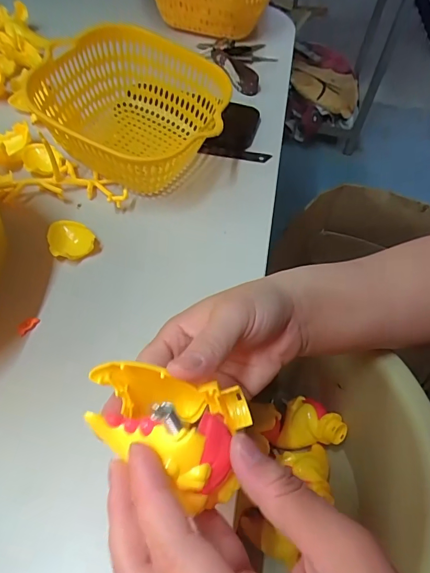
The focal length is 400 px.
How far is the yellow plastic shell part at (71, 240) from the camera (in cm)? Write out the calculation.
Edge pixels: (47, 240), (96, 240)
Actual span ≈ 4.4 cm
Span in the image = 96 - 47 = 49 px
Distance from the camera = focal length * actual span / span in the image = 400 * 4.4 / 49 = 35.9 cm
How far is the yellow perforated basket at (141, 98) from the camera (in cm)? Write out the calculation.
Edge pixels: (58, 40), (218, 135)
Actual span ≈ 18.3 cm
Span in the image = sqrt((218 - 58)^2 + (135 - 40)^2) = 186 px
Distance from the camera = focal length * actual span / span in the image = 400 * 18.3 / 186 = 39.4 cm
